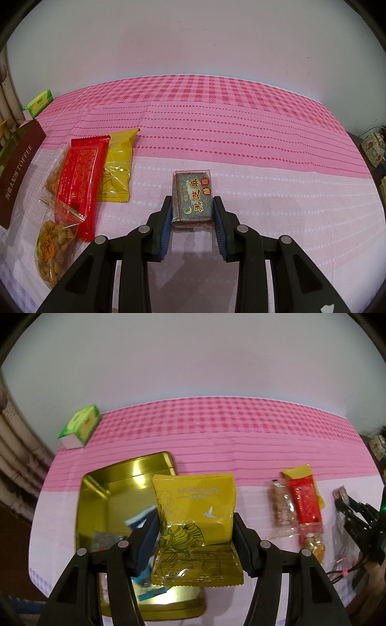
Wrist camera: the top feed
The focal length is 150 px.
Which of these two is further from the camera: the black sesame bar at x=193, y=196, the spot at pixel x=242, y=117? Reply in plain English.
Checking the black sesame bar at x=193, y=196 against the spot at pixel x=242, y=117, the farther from the camera turns out to be the spot at pixel x=242, y=117.

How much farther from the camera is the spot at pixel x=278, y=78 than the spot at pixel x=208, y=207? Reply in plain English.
Measured from the camera, the spot at pixel x=278, y=78 sits behind the spot at pixel x=208, y=207 by 21 centimetres.

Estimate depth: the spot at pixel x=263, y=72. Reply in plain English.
From where the picture was taken, the spot at pixel x=263, y=72 is about 31 centimetres away.

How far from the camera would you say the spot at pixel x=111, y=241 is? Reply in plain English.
The range from the camera to the spot at pixel x=111, y=241 is 7 centimetres.

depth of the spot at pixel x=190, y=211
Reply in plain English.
The distance from the camera to the spot at pixel x=190, y=211 is 10 centimetres.

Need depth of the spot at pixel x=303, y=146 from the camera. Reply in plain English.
Judging by eye, the spot at pixel x=303, y=146 is 18 centimetres from the camera.

